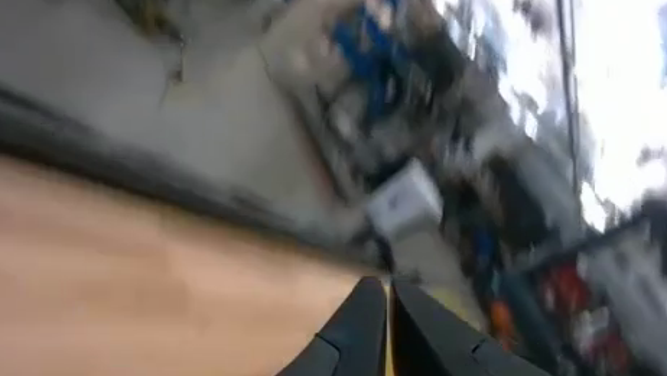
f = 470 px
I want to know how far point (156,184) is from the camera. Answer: 334 mm
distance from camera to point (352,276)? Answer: 593 mm
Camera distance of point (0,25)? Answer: 1652 mm
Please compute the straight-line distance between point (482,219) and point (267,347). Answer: 4753 mm
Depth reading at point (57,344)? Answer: 215 mm
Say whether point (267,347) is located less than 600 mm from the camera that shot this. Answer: yep
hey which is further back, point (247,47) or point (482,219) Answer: point (482,219)
